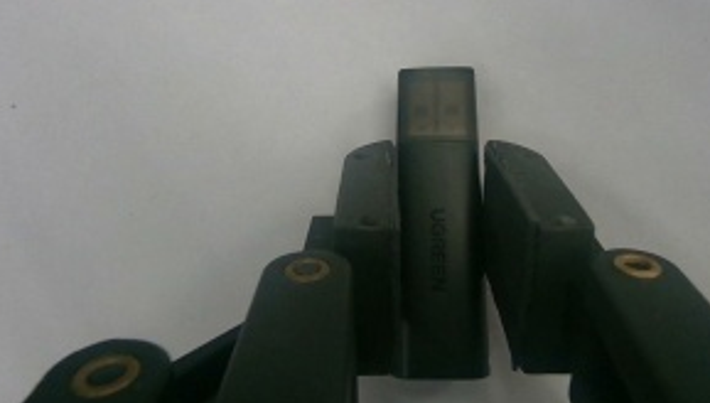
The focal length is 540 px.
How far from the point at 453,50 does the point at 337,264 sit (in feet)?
0.22

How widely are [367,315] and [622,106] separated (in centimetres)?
7.6

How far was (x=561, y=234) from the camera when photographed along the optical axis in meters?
0.07

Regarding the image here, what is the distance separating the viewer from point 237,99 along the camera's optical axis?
0.12 meters

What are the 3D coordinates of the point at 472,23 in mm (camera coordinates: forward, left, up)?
(120, -27, 41)

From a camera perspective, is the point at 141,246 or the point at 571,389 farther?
the point at 141,246

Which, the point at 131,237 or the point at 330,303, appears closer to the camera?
the point at 330,303

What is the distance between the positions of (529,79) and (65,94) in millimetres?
107

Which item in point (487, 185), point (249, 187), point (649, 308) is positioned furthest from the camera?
point (249, 187)

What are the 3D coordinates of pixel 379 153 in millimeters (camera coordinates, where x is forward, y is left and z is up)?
(97, -5, 9)

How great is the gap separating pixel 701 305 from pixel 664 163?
59 millimetres

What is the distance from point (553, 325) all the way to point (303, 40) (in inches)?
3.32

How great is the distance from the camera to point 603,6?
11.7 cm

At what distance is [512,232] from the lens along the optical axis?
0.08 m

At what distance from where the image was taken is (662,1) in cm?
11.6

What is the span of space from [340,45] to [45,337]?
0.297 ft

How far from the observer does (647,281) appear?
2.56 inches

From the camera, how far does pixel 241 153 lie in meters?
0.12

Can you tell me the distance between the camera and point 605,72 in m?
0.11

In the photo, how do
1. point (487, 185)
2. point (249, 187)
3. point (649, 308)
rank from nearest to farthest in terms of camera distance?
point (649, 308) < point (487, 185) < point (249, 187)

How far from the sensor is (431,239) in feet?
0.30

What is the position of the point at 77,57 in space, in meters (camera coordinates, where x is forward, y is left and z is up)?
(0.131, 0.065, 0.034)

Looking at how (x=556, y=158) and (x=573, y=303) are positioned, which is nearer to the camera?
(x=573, y=303)
